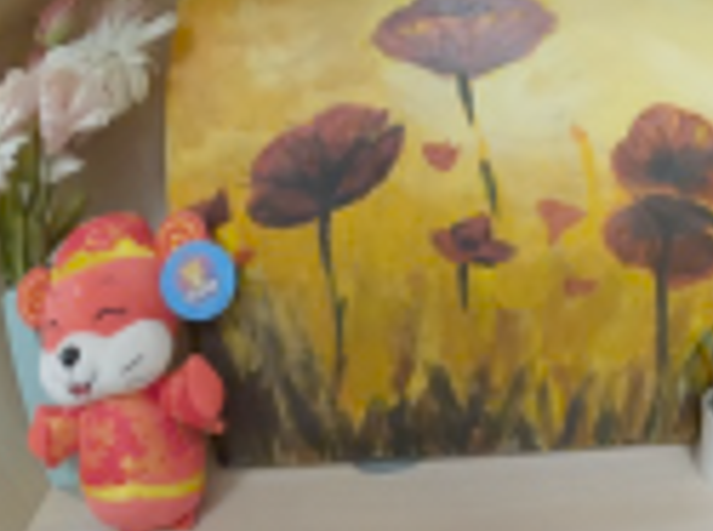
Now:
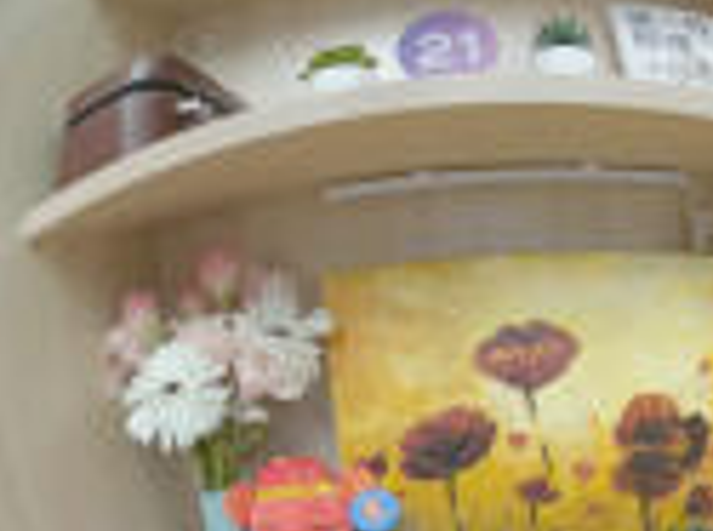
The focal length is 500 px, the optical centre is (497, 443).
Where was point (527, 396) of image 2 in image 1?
[462, 88]
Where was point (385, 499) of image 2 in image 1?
[212, 259]
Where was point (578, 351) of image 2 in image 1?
[554, 28]
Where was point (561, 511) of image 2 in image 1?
[515, 281]
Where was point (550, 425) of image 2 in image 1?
[499, 133]
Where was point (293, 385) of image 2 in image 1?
[102, 109]
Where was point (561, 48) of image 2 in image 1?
out of view
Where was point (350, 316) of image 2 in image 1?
[205, 17]
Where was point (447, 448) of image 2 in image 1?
[321, 172]
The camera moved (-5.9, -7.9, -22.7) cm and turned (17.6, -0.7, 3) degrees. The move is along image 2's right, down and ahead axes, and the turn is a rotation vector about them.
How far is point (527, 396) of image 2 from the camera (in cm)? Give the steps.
Match in image 1: (462, 88)
Lens distortion: too large to triangulate
Depth by eye ≈ 52.1 cm
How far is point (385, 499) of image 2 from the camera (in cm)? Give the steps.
Match in image 1: (212, 259)
Lens distortion: too large to triangulate
Depth by eye ≈ 50.4 cm
